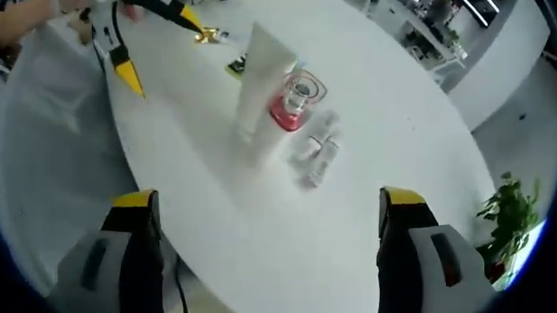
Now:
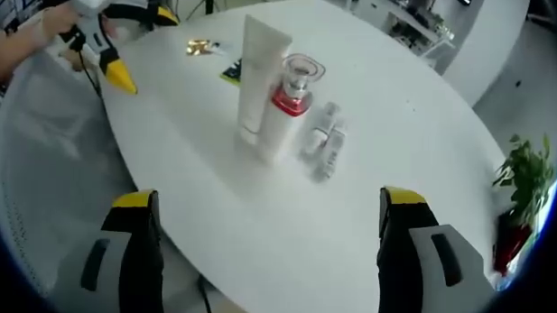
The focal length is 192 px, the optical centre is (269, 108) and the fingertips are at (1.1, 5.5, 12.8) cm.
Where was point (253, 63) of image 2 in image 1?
[256, 71]
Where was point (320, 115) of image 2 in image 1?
[316, 125]
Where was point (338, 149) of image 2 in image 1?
[330, 160]
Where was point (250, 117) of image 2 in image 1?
[248, 119]
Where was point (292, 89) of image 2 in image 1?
[291, 106]
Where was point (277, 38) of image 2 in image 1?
[282, 53]
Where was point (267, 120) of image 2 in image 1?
[263, 127]
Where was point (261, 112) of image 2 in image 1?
[258, 116]
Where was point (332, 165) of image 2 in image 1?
[321, 176]
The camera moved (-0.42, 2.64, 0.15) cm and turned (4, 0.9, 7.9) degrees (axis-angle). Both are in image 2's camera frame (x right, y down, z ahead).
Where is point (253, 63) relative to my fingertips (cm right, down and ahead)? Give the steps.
Same point in image 1: (256, 71)
Lens distortion: small
Without the rotation = (256, 71) rotated by (-4, -0.9, -7.9) degrees = (249, 87)
Parallax in y = 87 - 63 = 24 px
Pixels from centre = 87 - 108 = -21 px
Depth = (focal length · move down - pixels from centre · move ahead) / parallax = (192 · 2.64 - (-21) · 0.15) / 24 = (506.88 - (-3.15)) / 24 = 510.03 / 24 = 21.3 cm
Right of the camera = (x - centre x) · depth / focal length = (253 - 269) · 21.3 / 192 = -1.8 cm
Down from the camera = (y - centre y) · depth / focal length = (63 - 108) · 21.3 / 192 = -5.0 cm
Offset = (right, down, depth) - fingertips = (-1.8, -5.0, 21.3) - (1.1, 5.5, 12.8) = (-2.9, -10.5, 8.5) cm
Would closing now pinch that exact spot? no
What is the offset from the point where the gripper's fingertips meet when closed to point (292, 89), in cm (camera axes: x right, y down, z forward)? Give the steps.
Same point in image 1: (291, 106)
Lens distortion: small
Without the rotation = (291, 106) rotated by (-4, -0.9, -7.9) degrees = (288, 117)
Parallax in y = 117 - 89 = 28 px
Pixels from centre = 117 - 108 = 9 px
Depth = (focal length · move down - pixels from centre · move ahead) / parallax = (192 · 2.64 - 9 · 0.15) / 28 = (506.88 - 1.35) / 28 = 505.53 / 28 = 18.1 cm
Right of the camera = (x - centre x) · depth / focal length = (292 - 269) · 18.1 / 192 = 2.2 cm
Down from the camera = (y - centre y) · depth / focal length = (89 - 108) · 18.1 / 192 = -1.8 cm
Offset = (right, down, depth) - fingertips = (2.2, -1.8, 18.1) - (1.1, 5.5, 12.8) = (1.1, -7.3, 5.3) cm
Would closing now pinch that exact spot? no
